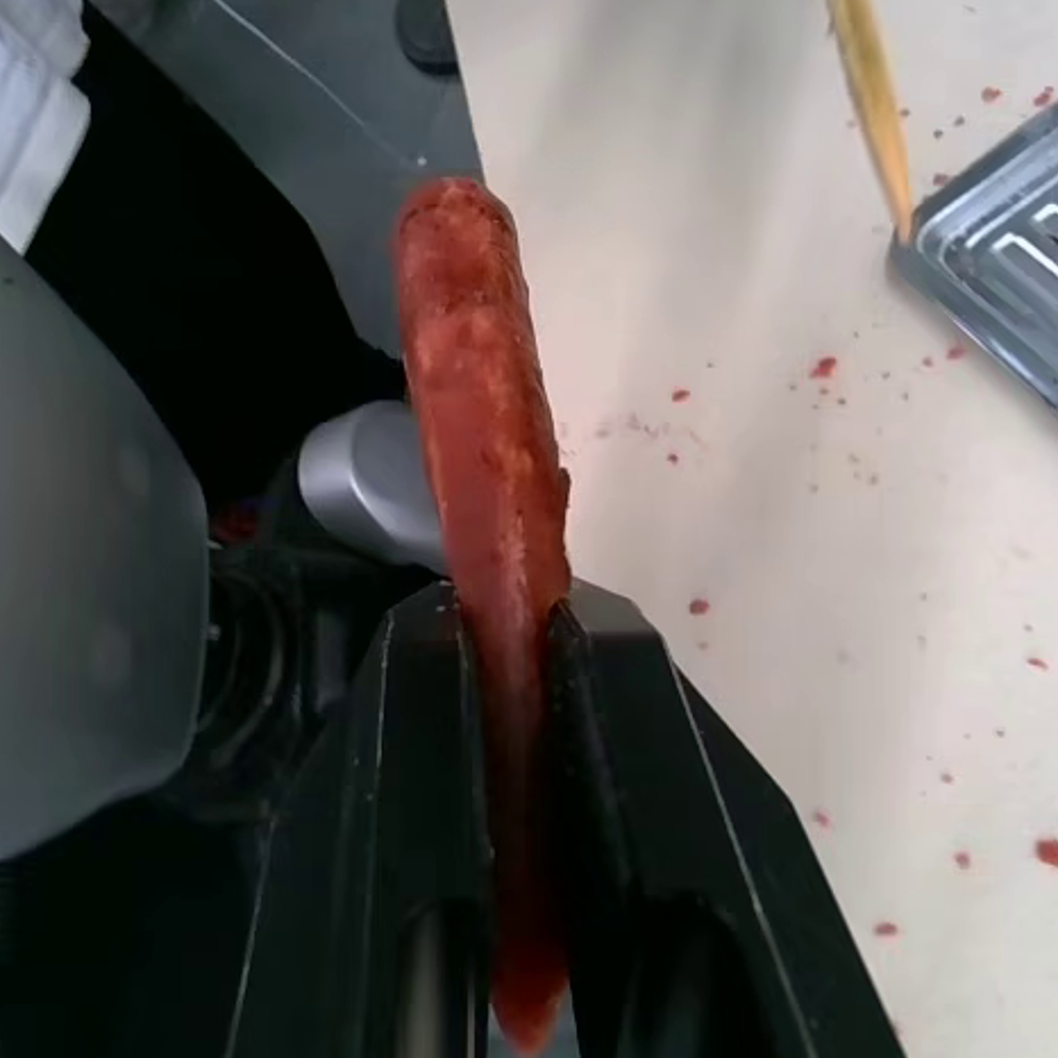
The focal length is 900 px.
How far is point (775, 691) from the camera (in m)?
0.238
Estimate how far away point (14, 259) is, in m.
0.251
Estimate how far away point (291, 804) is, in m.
0.065
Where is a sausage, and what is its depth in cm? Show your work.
Location: (482, 464)
Edges: (452, 177), (565, 984)
Size in the image = √((565 − 452)² + (984 − 177)²) = 815 px
Physical size ≈ 8.0 cm
Depth = focal length × physical size / size in the image = 900 × 8.0 / 815 = 8.8 cm
